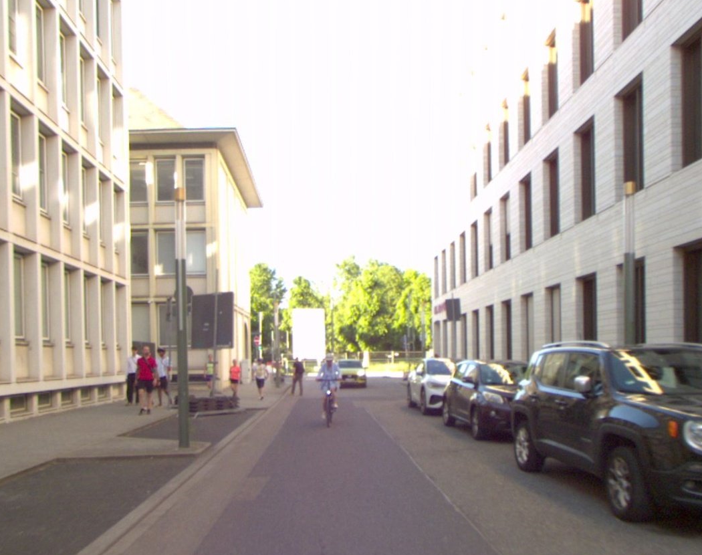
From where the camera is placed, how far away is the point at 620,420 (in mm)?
5735

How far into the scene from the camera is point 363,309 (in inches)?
2582

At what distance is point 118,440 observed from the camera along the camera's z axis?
1144 centimetres

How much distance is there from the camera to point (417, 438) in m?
12.3

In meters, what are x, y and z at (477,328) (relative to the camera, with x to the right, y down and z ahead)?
(5.94, 2.58, 29.31)

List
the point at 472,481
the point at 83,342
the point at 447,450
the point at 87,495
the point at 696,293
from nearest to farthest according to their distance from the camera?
the point at 87,495
the point at 472,481
the point at 447,450
the point at 696,293
the point at 83,342

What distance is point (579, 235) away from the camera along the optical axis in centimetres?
1757

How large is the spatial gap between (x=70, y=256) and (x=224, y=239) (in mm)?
13264

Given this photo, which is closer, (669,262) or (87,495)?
(87,495)

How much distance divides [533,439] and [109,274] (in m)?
15.1

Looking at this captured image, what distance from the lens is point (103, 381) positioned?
17.6 metres

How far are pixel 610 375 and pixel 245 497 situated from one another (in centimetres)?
443

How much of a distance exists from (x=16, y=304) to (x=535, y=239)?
15744 mm

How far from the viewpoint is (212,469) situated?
926 centimetres

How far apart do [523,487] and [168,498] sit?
446 cm

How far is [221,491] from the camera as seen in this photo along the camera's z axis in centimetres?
762

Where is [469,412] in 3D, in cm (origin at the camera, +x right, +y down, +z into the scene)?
(227, 264, 1160)

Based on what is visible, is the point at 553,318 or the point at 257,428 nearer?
the point at 257,428

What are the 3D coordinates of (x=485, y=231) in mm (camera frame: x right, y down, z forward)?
(5788, -1830, 27601)

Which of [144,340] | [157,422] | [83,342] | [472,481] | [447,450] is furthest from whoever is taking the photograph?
[144,340]

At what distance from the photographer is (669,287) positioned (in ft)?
42.5

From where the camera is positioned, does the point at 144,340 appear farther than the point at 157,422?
Yes

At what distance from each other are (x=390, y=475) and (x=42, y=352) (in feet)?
32.2
